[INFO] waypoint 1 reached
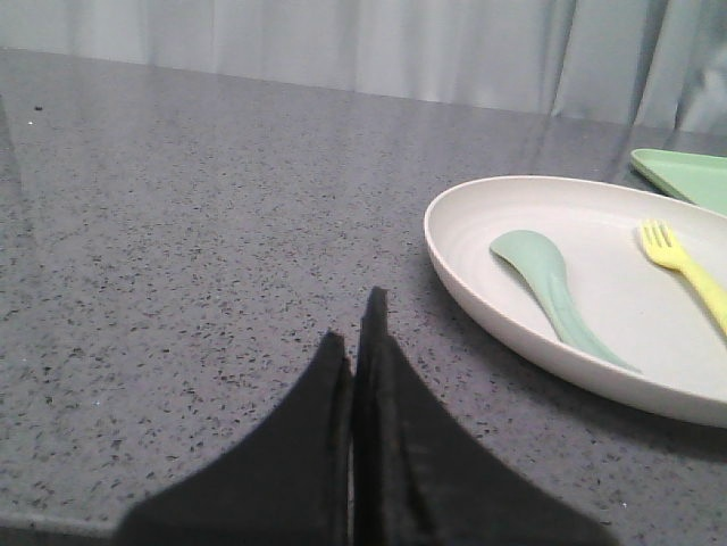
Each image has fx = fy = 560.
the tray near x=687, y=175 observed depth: 21 inches
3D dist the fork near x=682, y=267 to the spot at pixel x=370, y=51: 19 inches
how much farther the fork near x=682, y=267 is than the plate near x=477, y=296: 3 inches
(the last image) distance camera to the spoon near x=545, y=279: 12 inches
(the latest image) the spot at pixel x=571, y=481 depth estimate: 8 inches
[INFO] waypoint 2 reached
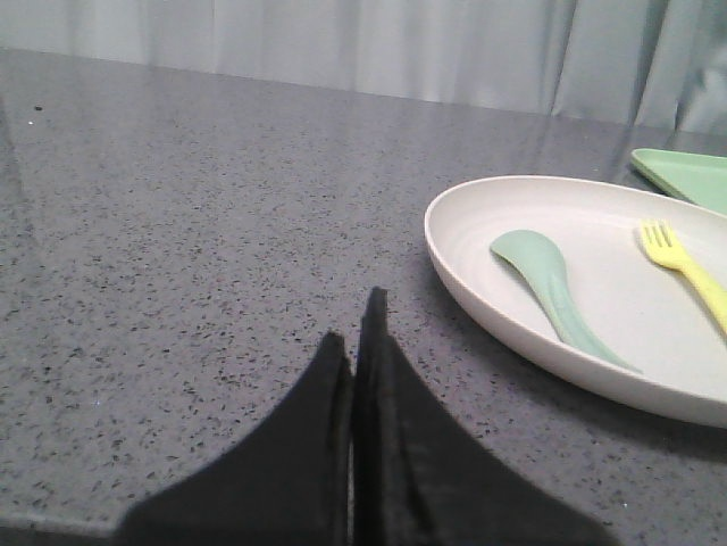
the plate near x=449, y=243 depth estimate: 13 inches
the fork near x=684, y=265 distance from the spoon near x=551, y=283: 4 inches
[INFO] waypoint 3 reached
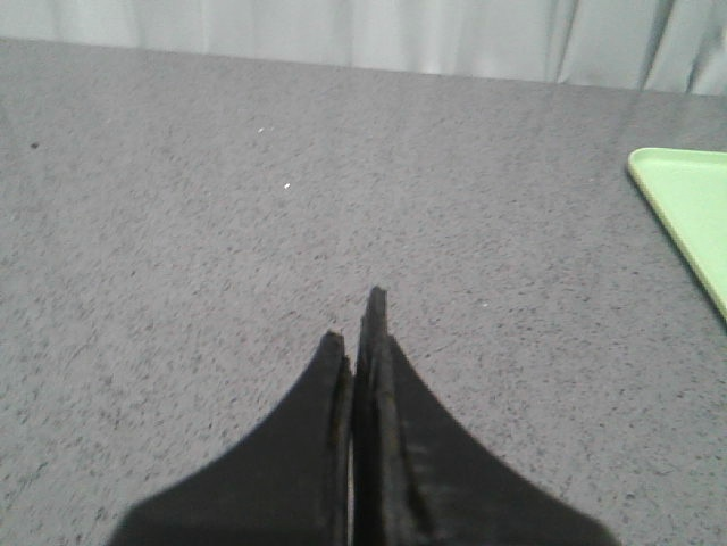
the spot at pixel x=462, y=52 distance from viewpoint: 27 inches
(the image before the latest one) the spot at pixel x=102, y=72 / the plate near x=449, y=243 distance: 21 inches
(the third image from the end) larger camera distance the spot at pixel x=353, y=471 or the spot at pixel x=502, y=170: the spot at pixel x=502, y=170
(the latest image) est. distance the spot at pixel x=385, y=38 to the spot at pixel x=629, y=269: 16 inches
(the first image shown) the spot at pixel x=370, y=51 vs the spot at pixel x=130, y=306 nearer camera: the spot at pixel x=130, y=306
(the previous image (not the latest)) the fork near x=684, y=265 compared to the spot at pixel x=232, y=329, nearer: the spot at pixel x=232, y=329
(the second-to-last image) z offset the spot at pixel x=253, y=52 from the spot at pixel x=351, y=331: 18 inches
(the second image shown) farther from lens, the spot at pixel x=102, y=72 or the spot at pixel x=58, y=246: the spot at pixel x=102, y=72
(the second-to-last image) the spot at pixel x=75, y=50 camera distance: 28 inches
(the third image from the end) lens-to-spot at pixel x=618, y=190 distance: 15 inches
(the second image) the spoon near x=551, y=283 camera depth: 12 inches
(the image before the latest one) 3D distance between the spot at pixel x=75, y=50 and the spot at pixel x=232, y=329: 25 inches
